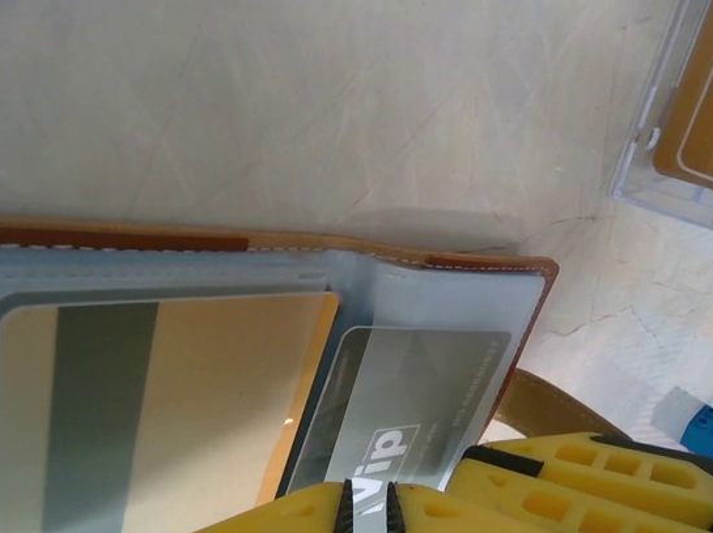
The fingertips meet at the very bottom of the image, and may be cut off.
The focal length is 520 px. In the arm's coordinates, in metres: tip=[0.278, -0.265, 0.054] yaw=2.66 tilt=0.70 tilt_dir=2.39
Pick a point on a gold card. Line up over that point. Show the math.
Gold card: pixel (219, 418)
Where the gripper would land: (296, 429)
Gap right in the picture: about -0.015 m
Gap up in the picture: about 0.013 m
Picture right, in the arm's axes = (cos(yaw), sin(yaw)) = (cos(2.66), sin(2.66)) = (-0.886, 0.463)
Picture up, in the arm's axes = (-sin(yaw), cos(yaw)) = (-0.463, -0.886)
Move = gap right * picture right + gap up * picture up = -0.015 * (-0.886, 0.463) + 0.013 * (-0.463, -0.886) = (0.007, -0.018) m
Goal = tip + move = (0.278, -0.265) + (0.007, -0.018) = (0.285, -0.283) m
Length of the move = sqrt(0.007^2 + (-0.018)^2) = 0.019 m
Lined up before the move (within 0.02 m)? 0.019 < 0.02, so yes
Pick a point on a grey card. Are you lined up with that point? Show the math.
Grey card: pixel (414, 418)
Where the gripper would land: (296, 429)
Gap right in the picture: about 0.031 m
Gap up in the picture: about -0.014 m (measured parallel to the ground, though from here the point appears above the landing spot)
Picture right, in the arm's axes = (cos(yaw), sin(yaw)) = (cos(2.66), sin(2.66)) = (-0.886, 0.463)
Picture up, in the arm's axes = (-sin(yaw), cos(yaw)) = (-0.463, -0.886)
Move = gap right * picture right + gap up * picture up = 0.031 * (-0.886, 0.463) + (-0.014) * (-0.463, -0.886) = (-0.021, 0.027) m
Goal = tip + move = (0.278, -0.265) + (-0.021, 0.027) = (0.257, -0.238) m
Length of the move = sqrt((-0.021)^2 + 0.027^2) = 0.034 m
Lined up (within 0.02 m)? 0.034 >= 0.02, so no
